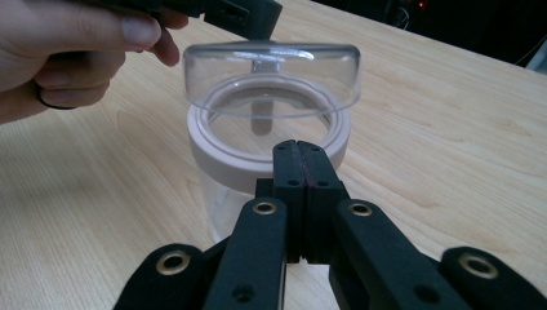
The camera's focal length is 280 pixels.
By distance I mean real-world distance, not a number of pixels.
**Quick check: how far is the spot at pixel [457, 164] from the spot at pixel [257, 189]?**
9.1 inches

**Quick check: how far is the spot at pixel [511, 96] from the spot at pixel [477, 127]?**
3.9 inches

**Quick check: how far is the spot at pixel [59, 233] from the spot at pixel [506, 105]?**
17.6 inches

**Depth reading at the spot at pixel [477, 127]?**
11.4 inches

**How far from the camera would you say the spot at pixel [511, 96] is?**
13.2 inches

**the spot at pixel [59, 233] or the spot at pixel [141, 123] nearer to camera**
the spot at pixel [59, 233]

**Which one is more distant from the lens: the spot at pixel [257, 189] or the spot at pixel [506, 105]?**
the spot at pixel [506, 105]

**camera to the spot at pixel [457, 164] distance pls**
9.7 inches

